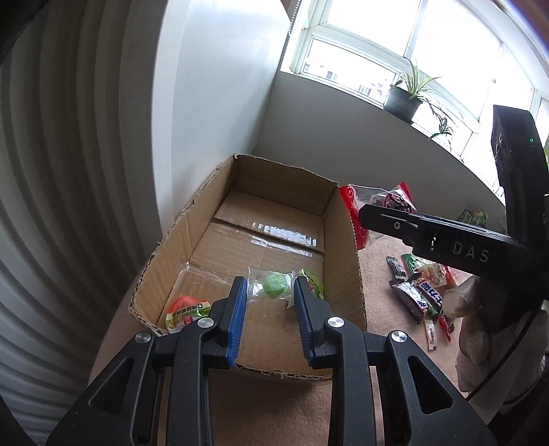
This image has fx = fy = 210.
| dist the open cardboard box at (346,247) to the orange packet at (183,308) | 0.175 metres |
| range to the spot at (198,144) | 0.270 metres |
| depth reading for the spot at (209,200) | 0.237 metres |
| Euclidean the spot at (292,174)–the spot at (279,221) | 0.072 metres |
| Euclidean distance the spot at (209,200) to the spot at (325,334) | 0.202 metres |
